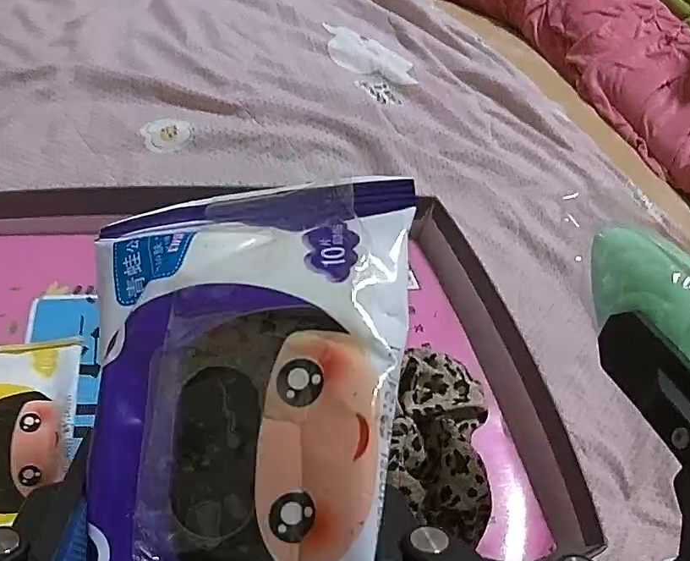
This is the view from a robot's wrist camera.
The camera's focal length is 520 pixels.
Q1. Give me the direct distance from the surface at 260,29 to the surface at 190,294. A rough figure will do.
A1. Approx. 47 centimeters.

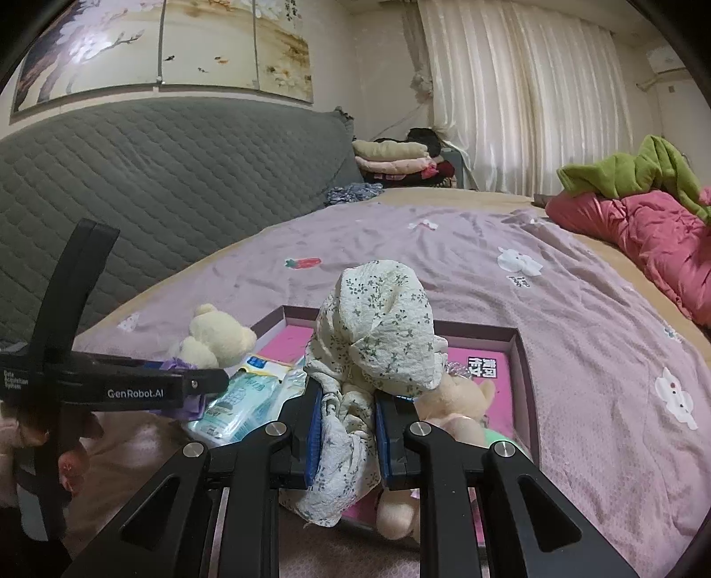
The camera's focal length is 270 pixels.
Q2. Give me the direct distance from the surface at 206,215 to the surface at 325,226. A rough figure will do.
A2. Approx. 37 centimeters.

